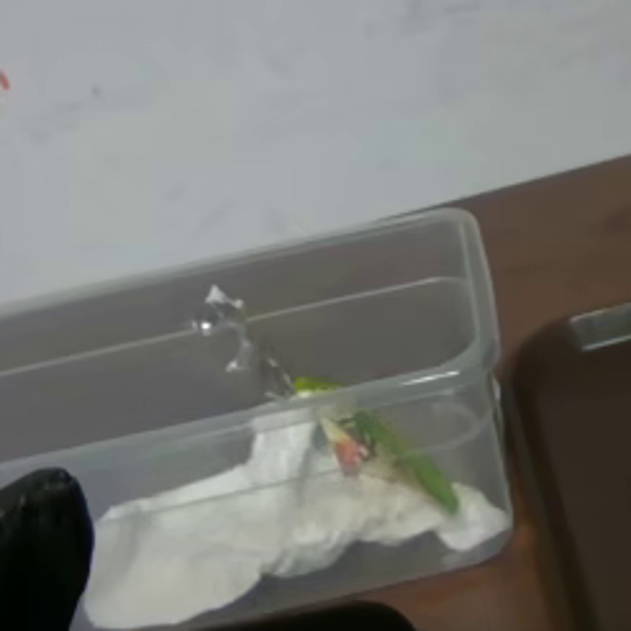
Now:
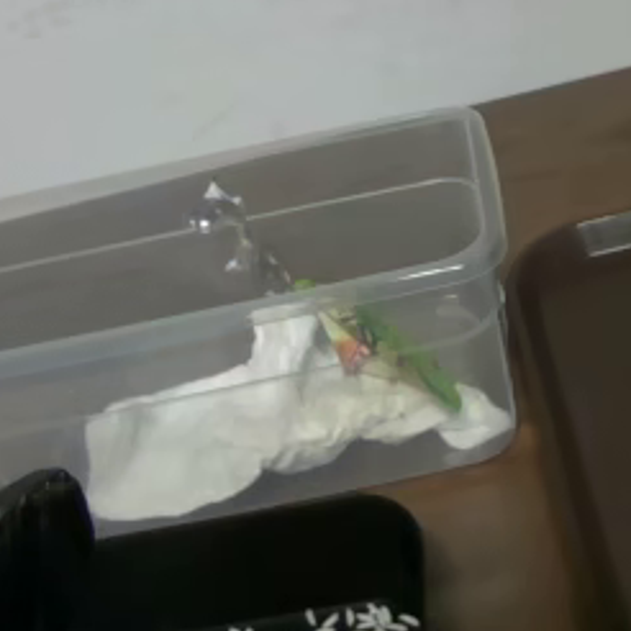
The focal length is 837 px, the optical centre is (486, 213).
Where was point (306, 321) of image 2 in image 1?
[306, 426]
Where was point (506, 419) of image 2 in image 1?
[503, 519]
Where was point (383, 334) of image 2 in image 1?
[381, 436]
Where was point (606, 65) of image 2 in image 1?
[596, 156]
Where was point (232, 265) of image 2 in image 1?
[233, 366]
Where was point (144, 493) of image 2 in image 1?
[142, 601]
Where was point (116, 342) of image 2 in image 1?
[119, 451]
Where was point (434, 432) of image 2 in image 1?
[432, 533]
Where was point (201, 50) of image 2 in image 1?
[202, 148]
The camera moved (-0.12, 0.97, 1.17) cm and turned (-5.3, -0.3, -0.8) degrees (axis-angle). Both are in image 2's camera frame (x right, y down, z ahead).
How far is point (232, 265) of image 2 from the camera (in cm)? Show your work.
Same point in image 1: (233, 366)
Lens distortion: small
Without the rotation = (233, 366) rotated by (5.3, 0.3, 0.8) degrees = (239, 283)
Parallax in y = 283 - 265 = 18 px
Pixels from centre = 283 - 213 = 70 px
Depth = (focal length * move down - pixels from centre * move ahead) / parallax = (837 * 0.97 - 70 * 1.17) / 18 = (811.89 - 81.9) / 18 = 729.99 / 18 = 40.6 cm
